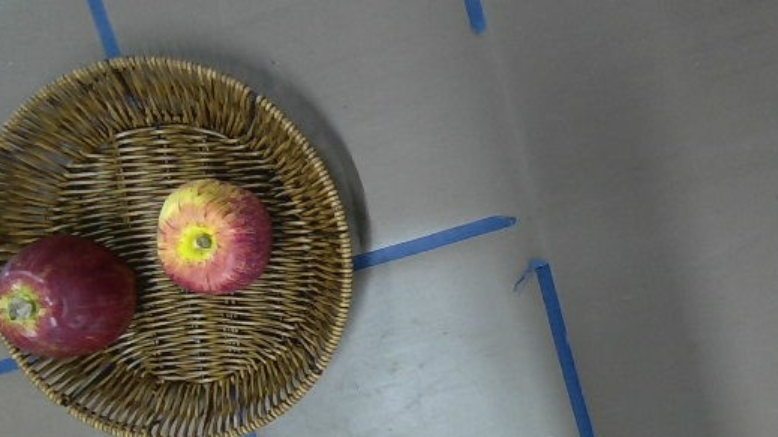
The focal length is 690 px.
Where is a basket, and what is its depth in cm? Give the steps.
Pixel: (86, 162)
Endpoints: (75, 73), (253, 429)
Size in the image = sqrt((253 - 75)^2 + (429 - 73)^2) = 398 px
Physical size: about 24.8 cm
Distance from the camera = focal length * physical size / size in the image = 690 * 24.8 / 398 = 43.0 cm
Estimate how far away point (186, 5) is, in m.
0.446
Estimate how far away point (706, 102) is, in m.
0.442
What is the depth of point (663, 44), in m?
0.437
